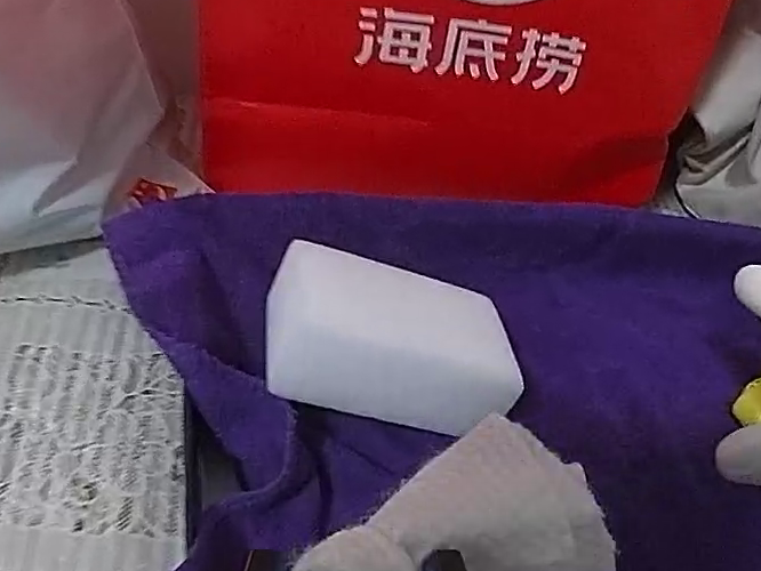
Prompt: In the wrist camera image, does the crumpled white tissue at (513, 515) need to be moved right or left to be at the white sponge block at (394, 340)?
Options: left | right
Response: left

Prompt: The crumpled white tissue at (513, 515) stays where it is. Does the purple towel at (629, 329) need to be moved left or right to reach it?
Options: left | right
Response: left

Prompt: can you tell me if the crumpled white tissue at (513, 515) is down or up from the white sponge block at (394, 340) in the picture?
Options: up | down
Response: down

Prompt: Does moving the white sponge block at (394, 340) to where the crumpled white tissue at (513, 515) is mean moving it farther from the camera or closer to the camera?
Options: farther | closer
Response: closer

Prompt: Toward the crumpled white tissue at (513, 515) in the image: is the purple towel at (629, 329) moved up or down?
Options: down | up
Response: down

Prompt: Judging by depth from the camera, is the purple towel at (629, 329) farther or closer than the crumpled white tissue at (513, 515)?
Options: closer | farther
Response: farther

